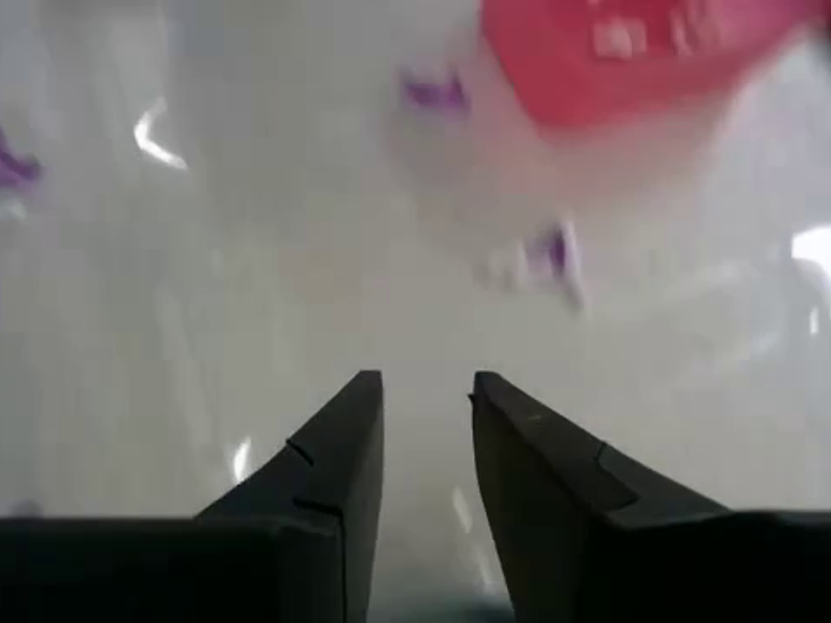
How far left or right should I steer the arm to line up with the pink bin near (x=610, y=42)?
Options: right by 5.4 in | left by 5.4 in

right by 5.4 in

For the tool to point directly at the pink bin, does it move up or down in the camera picture?
Options: down | up

up

With 5.8 in more along my pointing direction, would I still be short of the pink bin?
Options: No | Yes

Yes

